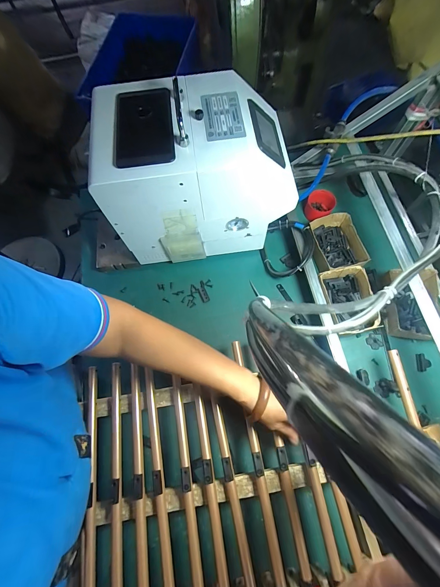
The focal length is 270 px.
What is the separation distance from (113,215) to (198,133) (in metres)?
0.20

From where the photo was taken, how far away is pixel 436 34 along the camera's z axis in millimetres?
869

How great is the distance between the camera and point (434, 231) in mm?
417

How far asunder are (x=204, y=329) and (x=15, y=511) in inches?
16.97

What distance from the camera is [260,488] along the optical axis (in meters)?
0.46

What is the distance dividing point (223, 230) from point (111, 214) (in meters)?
0.22

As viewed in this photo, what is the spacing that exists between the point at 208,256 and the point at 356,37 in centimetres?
125.2

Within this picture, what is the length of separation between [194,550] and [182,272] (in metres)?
0.52

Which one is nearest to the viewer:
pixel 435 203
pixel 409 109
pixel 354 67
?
pixel 435 203

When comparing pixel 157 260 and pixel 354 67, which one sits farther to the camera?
pixel 354 67

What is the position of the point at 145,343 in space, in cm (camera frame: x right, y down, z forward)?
(-10.7, 7.2, 39.4)

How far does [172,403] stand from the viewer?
1.702 feet

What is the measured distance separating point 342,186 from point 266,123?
0.39 m

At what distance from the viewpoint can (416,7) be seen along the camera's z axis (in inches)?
32.61

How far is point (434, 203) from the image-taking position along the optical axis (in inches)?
17.47

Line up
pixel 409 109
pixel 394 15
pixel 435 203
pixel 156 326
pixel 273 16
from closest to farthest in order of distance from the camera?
pixel 156 326, pixel 435 203, pixel 409 109, pixel 273 16, pixel 394 15

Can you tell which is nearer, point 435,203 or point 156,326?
point 156,326

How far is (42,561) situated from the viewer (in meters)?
0.27

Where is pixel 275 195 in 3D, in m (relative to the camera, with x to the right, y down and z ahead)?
(0.102, -0.180, 0.498)

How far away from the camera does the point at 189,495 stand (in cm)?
46.7

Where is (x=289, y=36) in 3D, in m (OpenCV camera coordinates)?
(0.222, -0.817, 0.868)

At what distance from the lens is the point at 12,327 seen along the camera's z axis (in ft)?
0.77
